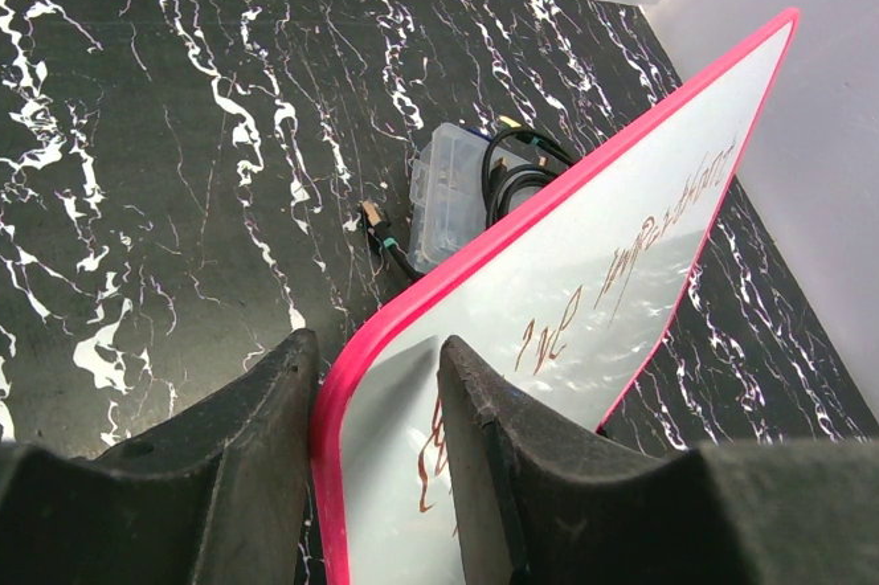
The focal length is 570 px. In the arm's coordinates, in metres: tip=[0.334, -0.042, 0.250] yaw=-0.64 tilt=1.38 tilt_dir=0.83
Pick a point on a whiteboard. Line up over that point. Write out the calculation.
Whiteboard: at (557, 293)
Where the gripper would land: (376, 341)
Gap right in the picture ≈ 0.083 m
Gap up in the picture ≈ 0.038 m
Picture right, in the arm's axes = (cos(yaw), sin(yaw)) = (cos(-0.64), sin(-0.64)) = (0.802, -0.597)
Picture up, in the arm's axes = (-sin(yaw), cos(yaw)) = (0.597, 0.802)
Move = gap right * picture right + gap up * picture up = 0.083 * (0.802, -0.597) + 0.038 * (0.597, 0.802) = (0.089, -0.019) m
Goal = tip + move = (0.334, -0.042) + (0.089, -0.019) = (0.423, -0.061) m
Length of the move = sqrt(0.089^2 + (-0.019)^2) = 0.091 m
Already lined up (within 0.02 m)? 0.091 >= 0.02, so no
